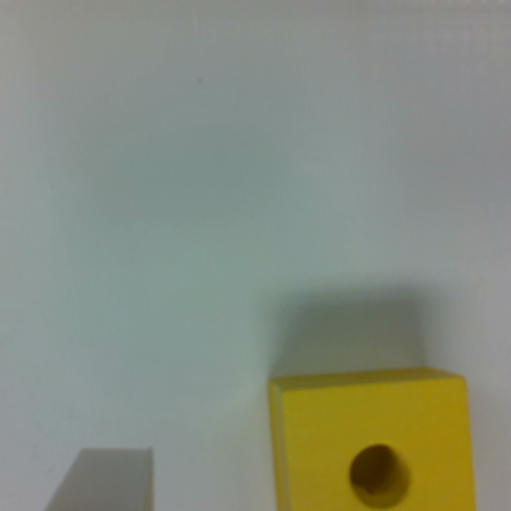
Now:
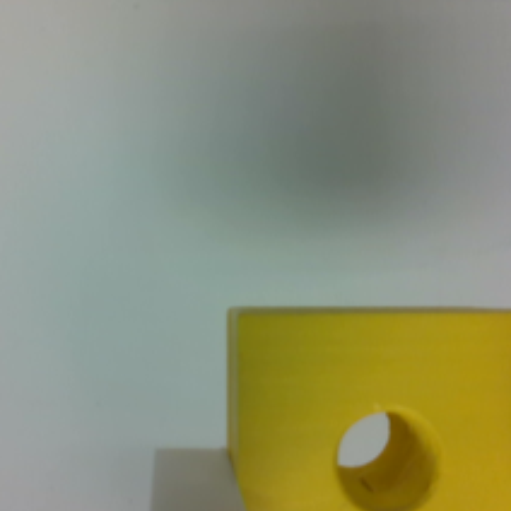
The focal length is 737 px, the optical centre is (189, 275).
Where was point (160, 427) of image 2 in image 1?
[217, 502]
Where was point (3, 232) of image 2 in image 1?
[62, 299]
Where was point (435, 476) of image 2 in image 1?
moved
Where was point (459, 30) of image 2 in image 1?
out of view
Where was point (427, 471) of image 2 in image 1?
moved
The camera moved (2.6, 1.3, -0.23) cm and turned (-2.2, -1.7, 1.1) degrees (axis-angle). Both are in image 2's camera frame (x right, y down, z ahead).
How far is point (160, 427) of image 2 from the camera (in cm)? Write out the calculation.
Match in image 1: (217, 502)
Lens distortion: small
Without the rotation = (217, 502) rotated by (2.2, 1.7, -1.1) degrees = (243, 471)
Disparity in x = 243 - 160 = 83 px
Pixels from centre = 243 - 189 = 54 px
Depth = (focal length × move right - pixels from centre × move ahead) / disparity = (737 × 2.6 - 54 × (-0.23)) / 83 = (1916.2 - (-12.42)) / 83 = 1928.62 / 83 = 23.2 cm
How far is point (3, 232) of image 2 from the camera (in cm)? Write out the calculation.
Match in image 1: (62, 299)
Lens distortion: small
Without the rotation = (62, 299) rotated by (2.2, 1.7, -1.1) degrees = (85, 273)
Disparity in x = 85 - 3 = 82 px
Pixels from centre = 85 - 189 = -104 px
Depth = (focal length × move right - pixels from centre × move ahead) / disparity = (737 × 2.6 - (-104) × (-0.23)) / 82 = (1916.2 - 23.92) / 82 = 1892.28 / 82 = 23.1 cm
